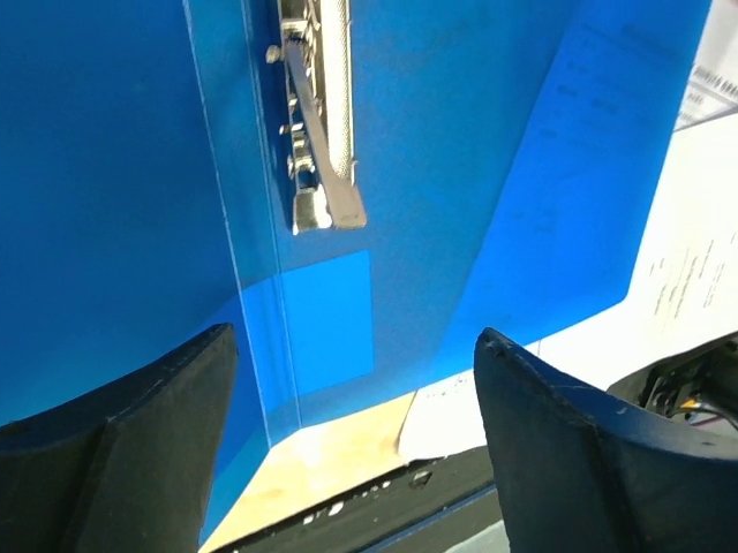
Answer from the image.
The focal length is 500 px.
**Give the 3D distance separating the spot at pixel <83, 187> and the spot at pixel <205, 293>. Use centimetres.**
Close to 5.8 centimetres.

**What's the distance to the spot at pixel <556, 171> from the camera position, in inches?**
It's about 10.2 inches away.

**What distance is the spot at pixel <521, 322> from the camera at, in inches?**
About 12.0 inches from the camera.

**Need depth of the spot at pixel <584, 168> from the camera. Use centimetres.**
It's about 26.8 centimetres away.

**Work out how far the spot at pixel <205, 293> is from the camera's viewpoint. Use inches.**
Maybe 7.5 inches.

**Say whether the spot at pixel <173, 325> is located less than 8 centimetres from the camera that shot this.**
no

